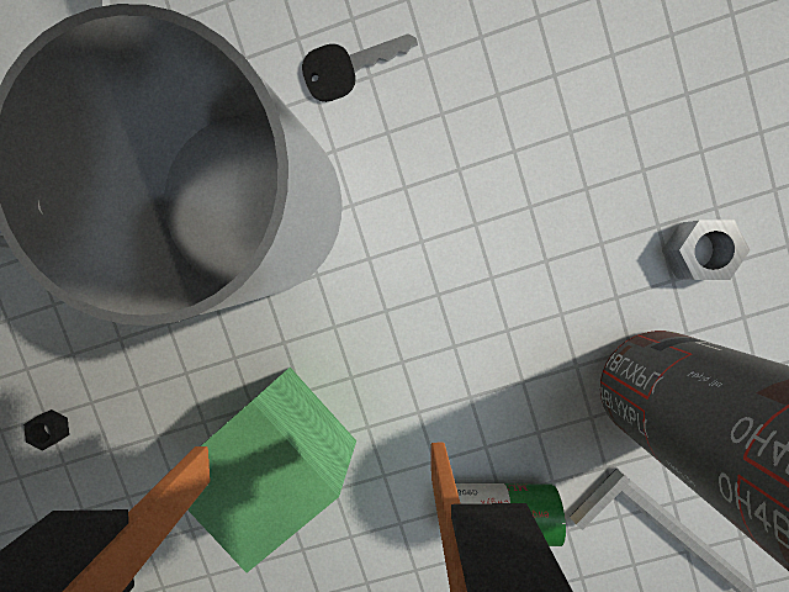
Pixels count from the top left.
Along the direction of approach, how far does the nut at column 721, row 255 lie ahead of the tips? Roughly is fine. ~88 millimeters
With depth held fixed, what translation aligns the gripper with the nut at column 721, row 255? Roughly is fine. 166 millimeters to the right; 51 millimeters up
I need to center on the hex key at column 663, row 521. Shift left or right? right
Estimate the sideways and vertical offset of the block from the gripper's line of sight. Roughly is fine. 28 millimeters to the left; 31 millimeters down
Please tell me if, in the camera image, the end effector must shift up or down to be aimed at the hex key at column 663, row 521. down
Checking: how far is the can from my camera right now? Roughly is fine. ~129 millimeters
